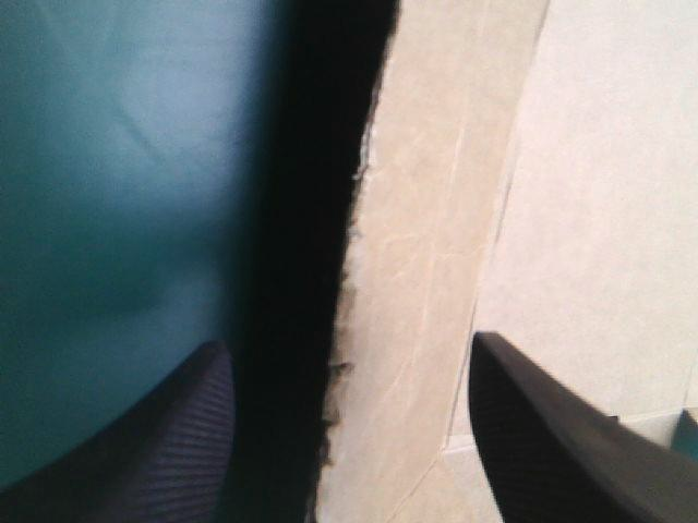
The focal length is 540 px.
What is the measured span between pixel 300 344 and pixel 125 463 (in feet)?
0.370

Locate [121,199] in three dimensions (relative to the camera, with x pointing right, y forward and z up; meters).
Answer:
(-0.062, 0.150, 0.010)

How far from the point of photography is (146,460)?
0.073 meters

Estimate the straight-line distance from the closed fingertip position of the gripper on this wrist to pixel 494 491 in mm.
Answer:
36

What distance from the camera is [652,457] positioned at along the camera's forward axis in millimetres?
71

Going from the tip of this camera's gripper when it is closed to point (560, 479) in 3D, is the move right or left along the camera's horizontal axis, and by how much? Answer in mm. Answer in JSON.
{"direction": "right", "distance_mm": 28}

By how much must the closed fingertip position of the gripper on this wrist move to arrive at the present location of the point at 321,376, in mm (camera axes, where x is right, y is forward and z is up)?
(-10, 70, -18)

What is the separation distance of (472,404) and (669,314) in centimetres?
22.5

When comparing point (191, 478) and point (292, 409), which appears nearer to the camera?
point (191, 478)

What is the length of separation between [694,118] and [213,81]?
232mm

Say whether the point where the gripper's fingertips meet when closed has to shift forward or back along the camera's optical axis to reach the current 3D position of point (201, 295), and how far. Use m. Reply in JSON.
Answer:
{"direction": "forward", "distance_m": 0.046}

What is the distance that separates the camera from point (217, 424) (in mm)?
105

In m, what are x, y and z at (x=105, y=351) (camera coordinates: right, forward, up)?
(-0.069, 0.156, -0.034)

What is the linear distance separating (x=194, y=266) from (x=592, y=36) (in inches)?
7.04

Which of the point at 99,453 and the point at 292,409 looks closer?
the point at 99,453

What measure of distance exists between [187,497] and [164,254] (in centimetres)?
8.2

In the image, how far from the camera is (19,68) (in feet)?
0.435

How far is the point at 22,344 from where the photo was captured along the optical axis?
14.5 centimetres

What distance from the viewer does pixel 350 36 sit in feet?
0.557

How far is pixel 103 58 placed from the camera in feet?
0.459

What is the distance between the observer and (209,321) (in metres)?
0.168

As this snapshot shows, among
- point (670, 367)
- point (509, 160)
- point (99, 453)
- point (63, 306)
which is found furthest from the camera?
point (670, 367)

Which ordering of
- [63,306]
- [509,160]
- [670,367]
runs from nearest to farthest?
[63,306], [509,160], [670,367]

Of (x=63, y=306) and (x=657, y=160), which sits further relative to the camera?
(x=657, y=160)

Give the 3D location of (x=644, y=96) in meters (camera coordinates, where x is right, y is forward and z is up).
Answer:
(0.132, 0.241, 0.061)

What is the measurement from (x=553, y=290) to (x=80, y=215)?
0.192 metres

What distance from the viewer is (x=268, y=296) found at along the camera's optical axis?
175mm
